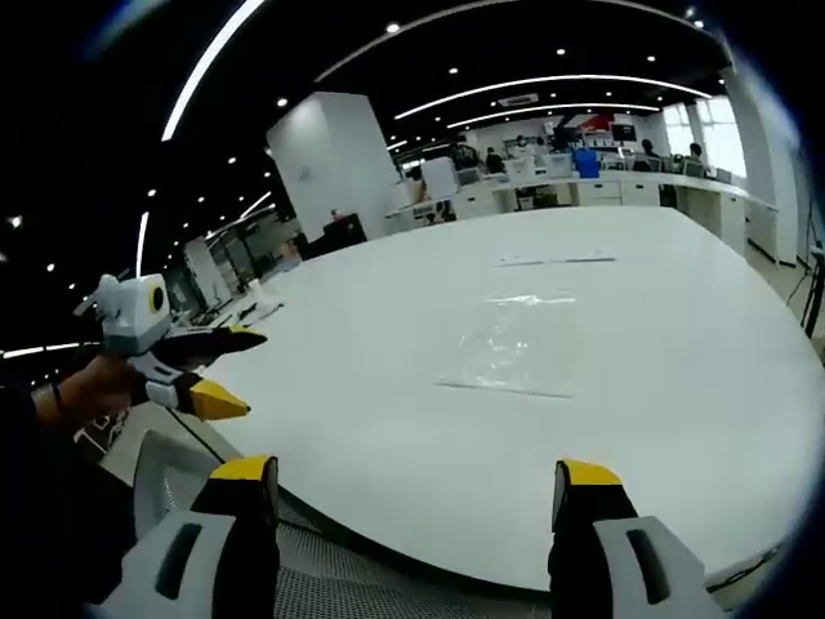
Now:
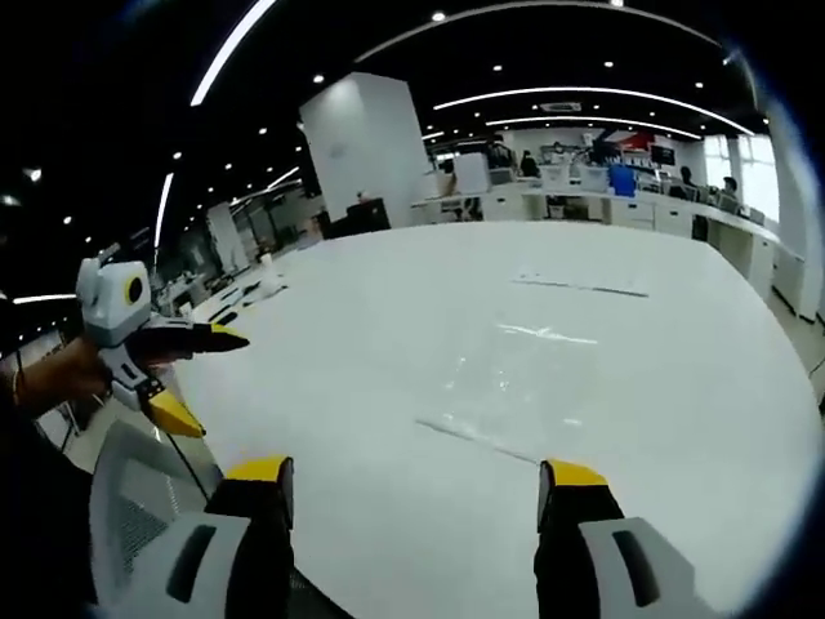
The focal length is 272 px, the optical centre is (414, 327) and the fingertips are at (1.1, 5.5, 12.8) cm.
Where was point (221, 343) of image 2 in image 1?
[241, 343]
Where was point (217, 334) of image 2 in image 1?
[236, 335]
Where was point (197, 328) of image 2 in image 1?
[217, 331]
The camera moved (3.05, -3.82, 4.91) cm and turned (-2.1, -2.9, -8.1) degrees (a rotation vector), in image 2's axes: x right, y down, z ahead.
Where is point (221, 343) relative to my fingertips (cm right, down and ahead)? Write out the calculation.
In image 1: (241, 343)
Lens distortion: too large to triangulate
Depth ≈ 24.6 cm
Right of the camera ≈ -21.5 cm
Down from the camera ≈ 1.8 cm
From the fingertips = (right, down, depth) - fingertips = (-21.5, 1.8, 24.6) - (1.1, 5.5, 12.8) = (-22.6, -3.7, 11.8) cm
Between the fingers? no
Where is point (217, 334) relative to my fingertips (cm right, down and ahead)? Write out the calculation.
In image 1: (236, 335)
Lens distortion: too large to triangulate
Depth ≈ 24.0 cm
Right of the camera ≈ -21.6 cm
Down from the camera ≈ 0.8 cm
From the fingertips = (right, down, depth) - fingertips = (-21.6, 0.8, 24.0) - (1.1, 5.5, 12.8) = (-22.7, -4.7, 11.2) cm
Between the fingers? no
